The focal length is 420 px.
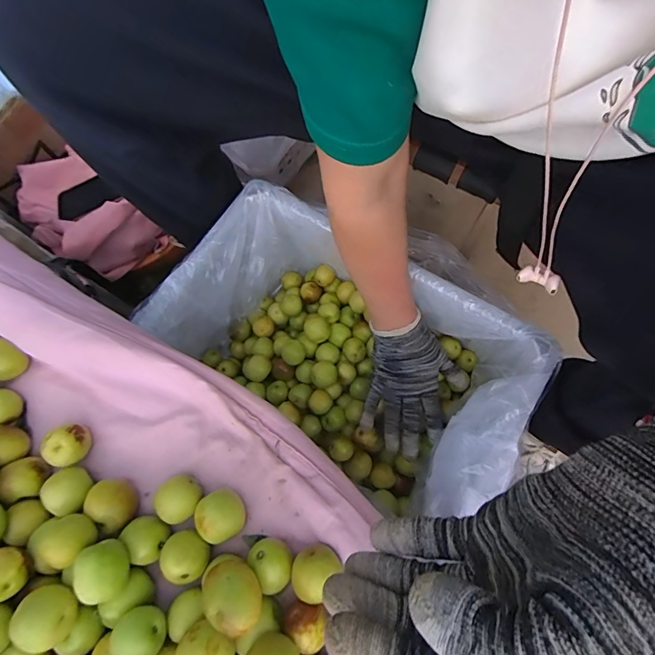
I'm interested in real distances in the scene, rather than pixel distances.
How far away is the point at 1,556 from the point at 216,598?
0.477ft

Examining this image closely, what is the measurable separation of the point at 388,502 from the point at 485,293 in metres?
0.283

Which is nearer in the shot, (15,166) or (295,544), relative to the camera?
(295,544)

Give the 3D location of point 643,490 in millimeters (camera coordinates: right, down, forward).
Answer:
(94, 49, 124)

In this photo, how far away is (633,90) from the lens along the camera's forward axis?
0.176 metres

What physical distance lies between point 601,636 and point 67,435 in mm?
329

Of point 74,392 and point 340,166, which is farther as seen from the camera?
point 74,392

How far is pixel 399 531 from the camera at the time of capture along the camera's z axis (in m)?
0.202

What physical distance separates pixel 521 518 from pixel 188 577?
0.224m

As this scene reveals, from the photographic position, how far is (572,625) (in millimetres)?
106

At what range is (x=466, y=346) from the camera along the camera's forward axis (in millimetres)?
569

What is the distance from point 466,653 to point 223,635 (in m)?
0.187

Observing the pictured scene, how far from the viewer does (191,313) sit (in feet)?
1.723

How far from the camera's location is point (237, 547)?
0.972 ft

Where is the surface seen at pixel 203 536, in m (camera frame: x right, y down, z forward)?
(-0.082, 0.138, 0.277)

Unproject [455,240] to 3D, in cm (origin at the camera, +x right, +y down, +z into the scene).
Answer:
(23.2, -15.7, 75.6)

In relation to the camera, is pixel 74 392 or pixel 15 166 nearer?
pixel 74 392

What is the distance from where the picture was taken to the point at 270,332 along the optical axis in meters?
0.604

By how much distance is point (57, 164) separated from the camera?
0.697 meters

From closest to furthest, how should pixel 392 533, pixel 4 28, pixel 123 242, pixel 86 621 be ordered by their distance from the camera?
pixel 392 533, pixel 86 621, pixel 4 28, pixel 123 242

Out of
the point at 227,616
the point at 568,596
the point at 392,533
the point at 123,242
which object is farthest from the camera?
the point at 123,242

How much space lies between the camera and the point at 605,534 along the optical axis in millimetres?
118

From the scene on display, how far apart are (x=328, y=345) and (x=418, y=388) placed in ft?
0.451
